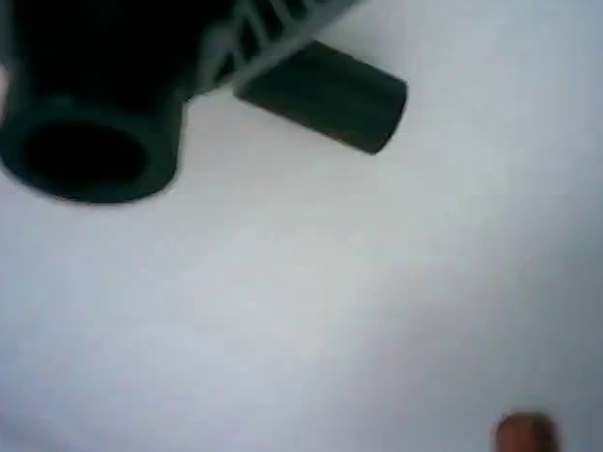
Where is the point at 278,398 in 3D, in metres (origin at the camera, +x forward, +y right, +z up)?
(0.203, -0.010, -0.079)

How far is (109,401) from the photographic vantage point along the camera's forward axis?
0.20 meters

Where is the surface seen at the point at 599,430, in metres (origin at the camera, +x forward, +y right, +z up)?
(0.191, 0.129, -0.088)

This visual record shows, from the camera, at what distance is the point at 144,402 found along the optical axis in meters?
0.20

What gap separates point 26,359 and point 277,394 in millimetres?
123

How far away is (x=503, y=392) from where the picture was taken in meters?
0.20

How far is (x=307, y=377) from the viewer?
0.686 ft

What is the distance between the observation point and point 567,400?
0.20 meters

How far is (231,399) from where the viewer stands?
0.20 m

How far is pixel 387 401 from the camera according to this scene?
0.20m

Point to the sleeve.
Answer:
[326,95]

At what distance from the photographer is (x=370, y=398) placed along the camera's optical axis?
202 mm
